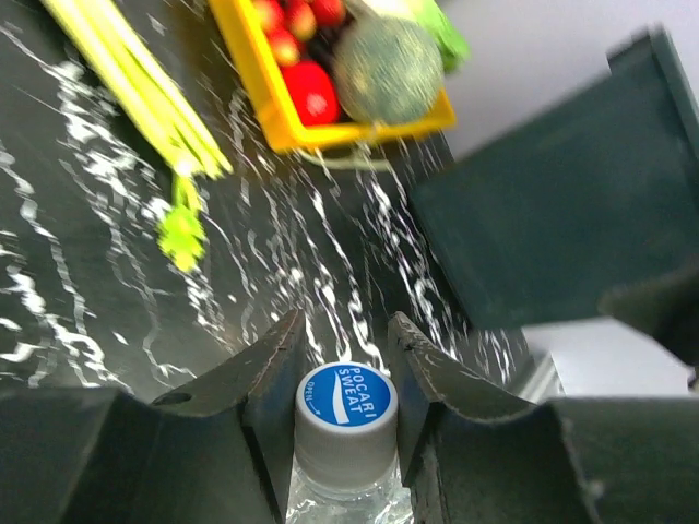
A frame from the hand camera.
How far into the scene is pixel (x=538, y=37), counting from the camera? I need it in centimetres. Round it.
Roughly 72 centimetres from the viewpoint.
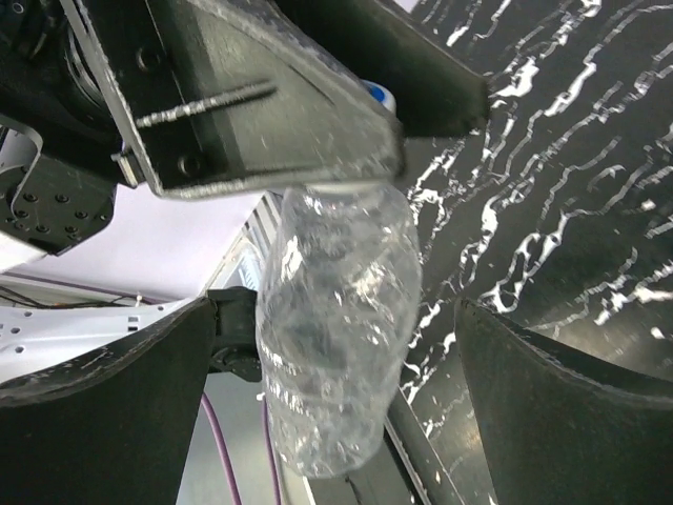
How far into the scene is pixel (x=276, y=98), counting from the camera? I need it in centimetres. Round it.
Roughly 10 centimetres from the viewpoint.
